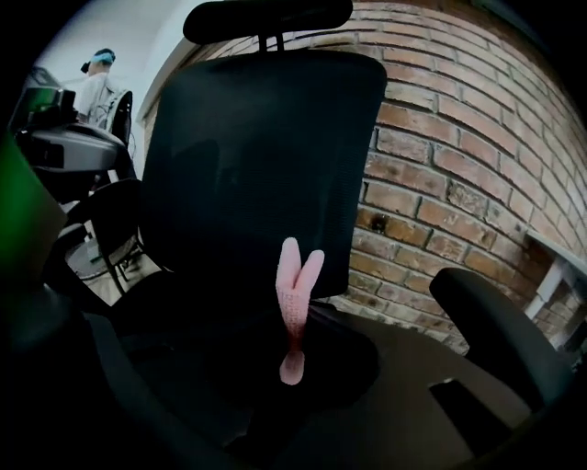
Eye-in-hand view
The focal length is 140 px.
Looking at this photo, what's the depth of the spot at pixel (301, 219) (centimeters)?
From where the picture was taken, the spot at pixel (301, 219) is about 23.1 cm away.
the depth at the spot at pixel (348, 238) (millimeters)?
The distance from the camera to the spot at pixel (348, 238) is 233 mm.
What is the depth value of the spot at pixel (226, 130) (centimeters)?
From where the picture was taken, the spot at pixel (226, 130) is about 21.6 cm away.
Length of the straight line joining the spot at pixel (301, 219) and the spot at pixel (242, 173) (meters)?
The actual distance between the spot at pixel (301, 219) and the spot at pixel (242, 173) is close to 0.134 m.
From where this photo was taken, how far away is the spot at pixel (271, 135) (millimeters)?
From the lens, the spot at pixel (271, 135) is about 214 mm away.
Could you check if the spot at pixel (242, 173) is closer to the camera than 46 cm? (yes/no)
Yes
